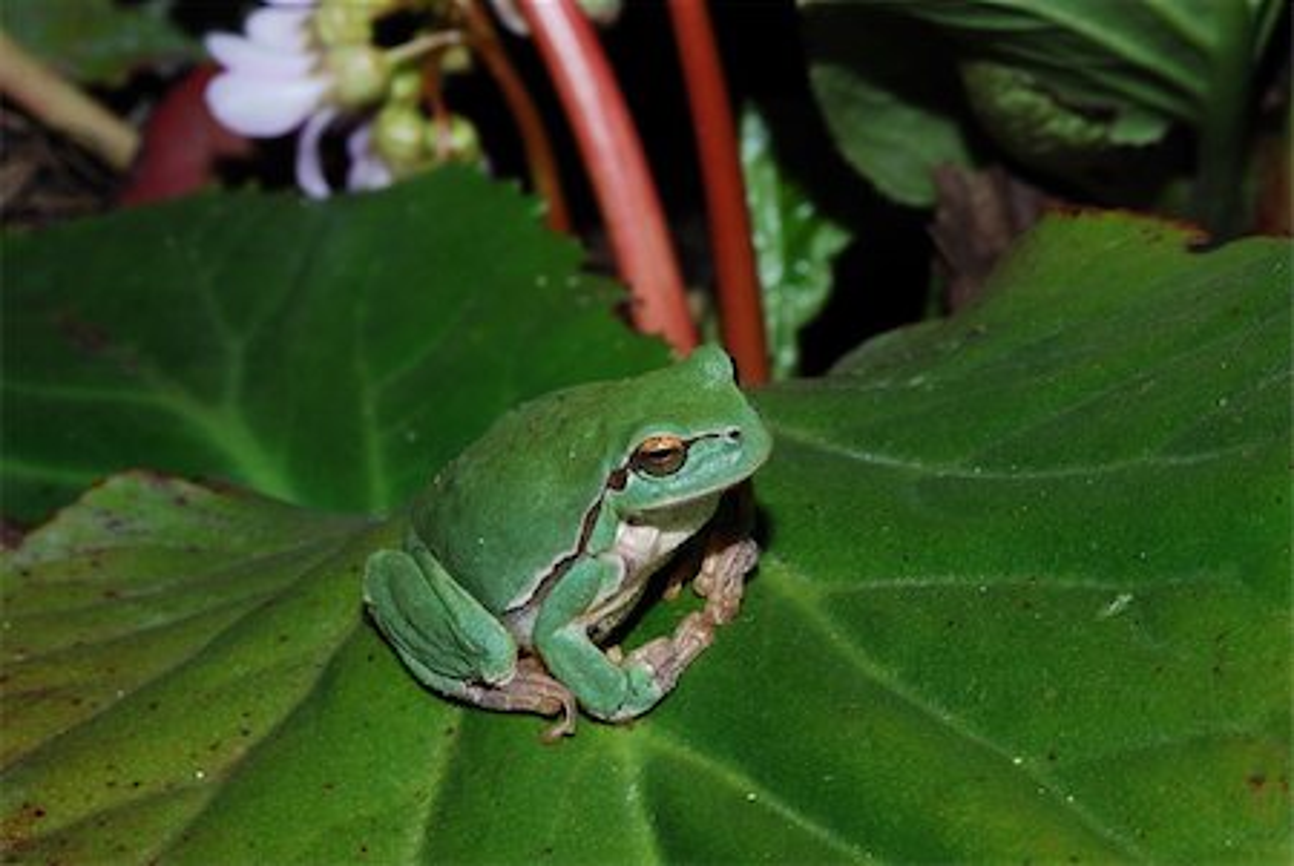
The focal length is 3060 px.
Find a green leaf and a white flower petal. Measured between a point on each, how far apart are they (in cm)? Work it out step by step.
Green leaf: pixel (786, 245), depth ≈ 46.9 cm
White flower petal: pixel (263, 102), depth ≈ 43.3 cm
Difference in the image plane ≈ 7.8 cm
Depth difference = 46.9 - 43.3 = 3.6 cm
Total distance = √(difference in the image plane² + depth difference²) = √(7.8² + 3.6²) = 8.6 cm
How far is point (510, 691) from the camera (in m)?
0.320
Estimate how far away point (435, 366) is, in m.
0.414
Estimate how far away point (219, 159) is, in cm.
50.3
